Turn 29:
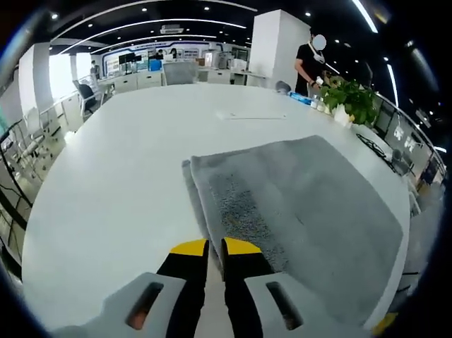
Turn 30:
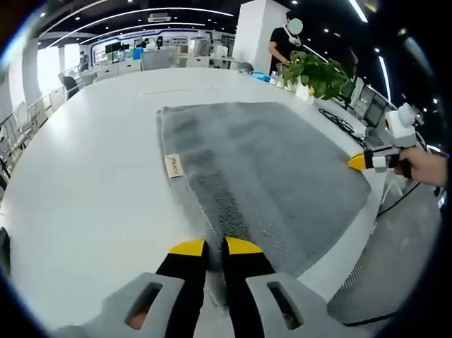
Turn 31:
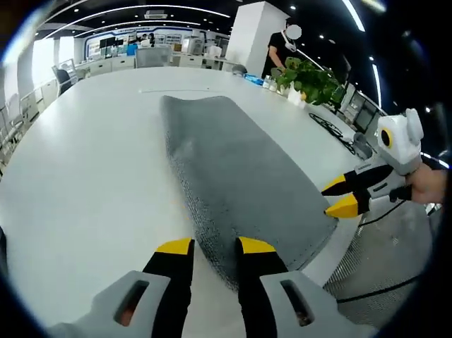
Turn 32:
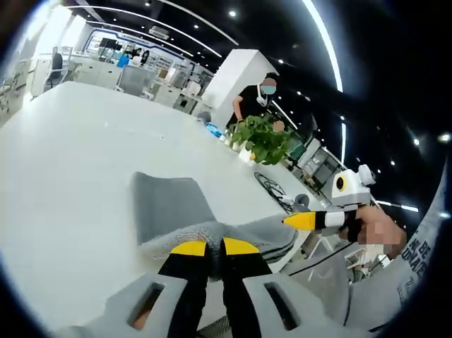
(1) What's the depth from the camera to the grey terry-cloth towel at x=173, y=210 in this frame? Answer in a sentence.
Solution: The grey terry-cloth towel at x=173, y=210 has a depth from the camera of 0.288 metres.
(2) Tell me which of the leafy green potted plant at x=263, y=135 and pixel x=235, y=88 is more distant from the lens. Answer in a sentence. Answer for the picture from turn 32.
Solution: Of the leafy green potted plant at x=263, y=135 and pixel x=235, y=88, the more distant from the viewpoint is pixel x=235, y=88.
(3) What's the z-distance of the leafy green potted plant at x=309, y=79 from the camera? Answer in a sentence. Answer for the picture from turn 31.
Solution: The range from the camera to the leafy green potted plant at x=309, y=79 is 0.557 metres.
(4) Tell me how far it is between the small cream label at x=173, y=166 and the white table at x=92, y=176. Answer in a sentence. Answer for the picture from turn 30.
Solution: The actual distance between the small cream label at x=173, y=166 and the white table at x=92, y=176 is close to 0.121 metres.
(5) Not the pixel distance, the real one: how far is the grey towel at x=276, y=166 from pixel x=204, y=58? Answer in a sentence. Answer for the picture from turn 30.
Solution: The distance of the grey towel at x=276, y=166 from pixel x=204, y=58 is about 2.819 metres.
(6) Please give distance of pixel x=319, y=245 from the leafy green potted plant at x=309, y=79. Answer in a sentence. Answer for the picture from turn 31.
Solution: As the crow flies, pixel x=319, y=245 to the leafy green potted plant at x=309, y=79 is 0.779 metres.
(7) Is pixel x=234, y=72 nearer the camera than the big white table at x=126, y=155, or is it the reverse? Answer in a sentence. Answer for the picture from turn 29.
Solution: The nearer to the camera, of pixel x=234, y=72 and the big white table at x=126, y=155, is the big white table at x=126, y=155.
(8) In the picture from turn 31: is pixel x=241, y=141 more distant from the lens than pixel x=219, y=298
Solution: yes
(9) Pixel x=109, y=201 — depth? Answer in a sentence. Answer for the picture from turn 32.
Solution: Relative to the camera, pixel x=109, y=201 sits at a depth of 0.219 metres.
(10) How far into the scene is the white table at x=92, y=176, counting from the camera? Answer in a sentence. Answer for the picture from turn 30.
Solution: Seen from the camera, the white table at x=92, y=176 lies at a depth of 0.147 metres.
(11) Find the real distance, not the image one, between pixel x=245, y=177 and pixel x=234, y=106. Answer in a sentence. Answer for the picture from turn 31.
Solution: Pixel x=234, y=106 lies at a distance from pixel x=245, y=177 of about 0.207 metres.
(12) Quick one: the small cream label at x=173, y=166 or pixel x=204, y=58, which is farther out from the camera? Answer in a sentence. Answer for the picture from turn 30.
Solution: Checking pixel x=204, y=58 against the small cream label at x=173, y=166, the farther from the camera turns out to be pixel x=204, y=58.
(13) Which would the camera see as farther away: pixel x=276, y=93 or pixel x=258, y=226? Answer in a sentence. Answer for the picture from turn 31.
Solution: Between pixel x=258, y=226 and pixel x=276, y=93, the one that lies farther from the camera is pixel x=276, y=93.
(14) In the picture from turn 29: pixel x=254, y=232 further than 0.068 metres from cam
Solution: yes
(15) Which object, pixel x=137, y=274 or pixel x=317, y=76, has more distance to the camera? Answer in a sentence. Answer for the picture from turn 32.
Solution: Measured from the camera, the farther of pixel x=137, y=274 and pixel x=317, y=76 is pixel x=317, y=76.
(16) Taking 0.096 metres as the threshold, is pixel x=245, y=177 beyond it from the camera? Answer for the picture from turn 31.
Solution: yes
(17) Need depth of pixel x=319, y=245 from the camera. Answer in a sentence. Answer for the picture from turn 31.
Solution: From the lens, pixel x=319, y=245 is about 0.137 metres away.
